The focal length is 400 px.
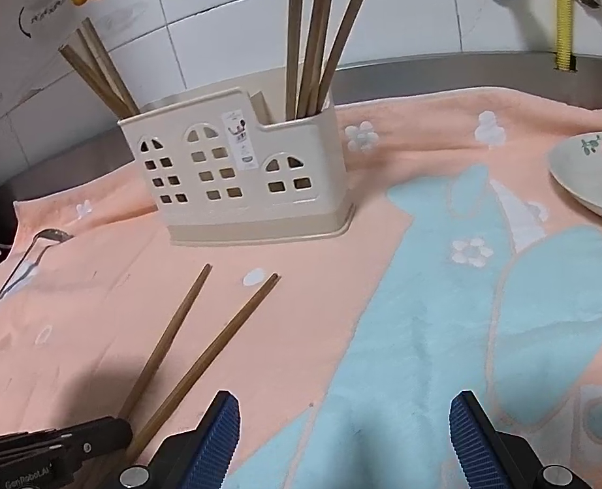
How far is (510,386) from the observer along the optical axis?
0.18 m

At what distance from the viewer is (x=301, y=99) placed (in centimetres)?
27.9

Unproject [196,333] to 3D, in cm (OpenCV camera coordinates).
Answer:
(-7.8, 6.4, 28.6)

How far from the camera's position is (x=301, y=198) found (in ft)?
1.10

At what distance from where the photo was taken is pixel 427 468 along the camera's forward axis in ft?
0.53

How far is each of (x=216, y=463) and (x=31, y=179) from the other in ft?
2.10

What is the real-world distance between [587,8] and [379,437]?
50.2cm

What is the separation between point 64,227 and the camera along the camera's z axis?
55.4 cm

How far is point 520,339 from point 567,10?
1.260 ft

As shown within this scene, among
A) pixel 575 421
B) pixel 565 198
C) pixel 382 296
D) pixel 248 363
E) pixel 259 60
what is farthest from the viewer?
pixel 259 60

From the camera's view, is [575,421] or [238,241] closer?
[575,421]

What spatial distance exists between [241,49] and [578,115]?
1.275 feet

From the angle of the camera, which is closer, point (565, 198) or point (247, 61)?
point (565, 198)

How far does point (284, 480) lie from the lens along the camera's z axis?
0.576 ft

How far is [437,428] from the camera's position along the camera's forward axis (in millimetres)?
177

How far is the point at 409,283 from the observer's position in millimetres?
274

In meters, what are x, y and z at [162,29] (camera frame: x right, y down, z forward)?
(-0.175, -0.269, 0.425)

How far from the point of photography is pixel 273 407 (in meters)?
0.21

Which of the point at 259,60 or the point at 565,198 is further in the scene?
the point at 259,60

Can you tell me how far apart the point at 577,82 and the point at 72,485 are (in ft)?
1.97

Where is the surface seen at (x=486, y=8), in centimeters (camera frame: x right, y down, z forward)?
(19.6, -27.3, 36.0)

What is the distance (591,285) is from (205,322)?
0.28 meters

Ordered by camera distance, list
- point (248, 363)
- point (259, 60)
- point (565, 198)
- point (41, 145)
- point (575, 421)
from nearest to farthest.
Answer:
point (575, 421) → point (248, 363) → point (565, 198) → point (259, 60) → point (41, 145)
